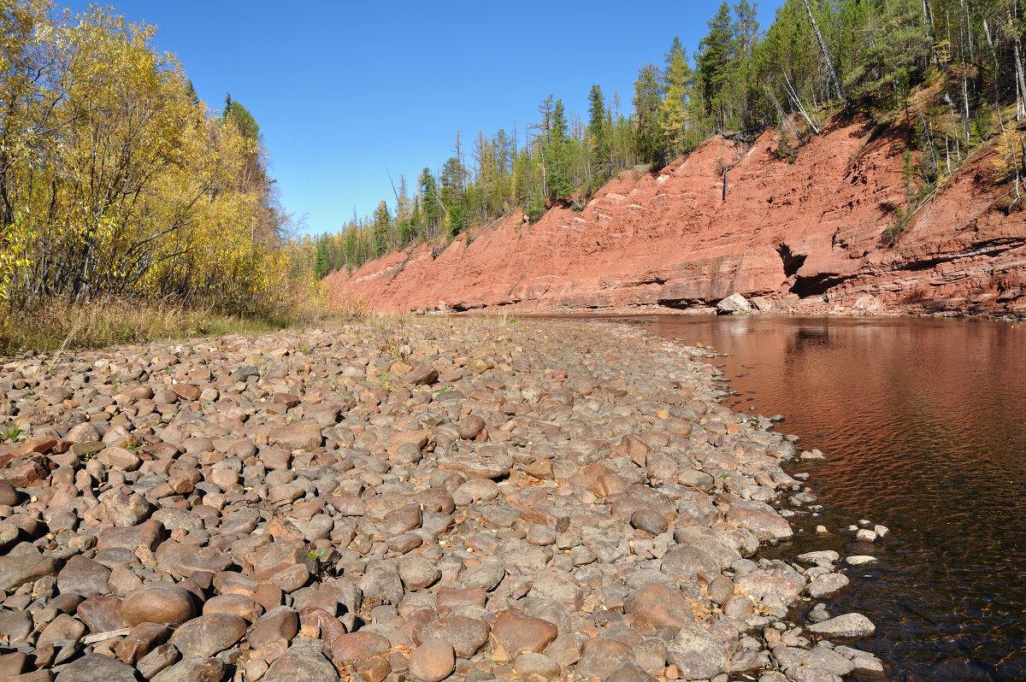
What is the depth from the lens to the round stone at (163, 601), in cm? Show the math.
Edges: (121, 606), (194, 602)
Real span across the view ≈ 38.5 cm
Span in pixels = √((194 - 121)² + (606 - 602)²) = 73 px
Focal length ≈ 490 px
Depth = focal length · real span / span in pixels = 490 · 38.5 / 73 = 258.4 cm
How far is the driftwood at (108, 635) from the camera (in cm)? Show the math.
Edges: (80, 641), (130, 630)
Real span across the view ≈ 25.4 cm
Span in pixels = √((130 - 80)² + (641 - 630)²) = 51 px
Depth = focal length · real span / span in pixels = 490 · 25.4 / 51 = 244.0 cm
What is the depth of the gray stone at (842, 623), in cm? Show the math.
Edges: (808, 627), (874, 626)
Real span across the view ≈ 38.5 cm
Span in pixels = √((874 - 808)² + (627 - 626)²) = 66 px
Depth = focal length · real span / span in pixels = 490 · 38.5 / 66 = 285.8 cm
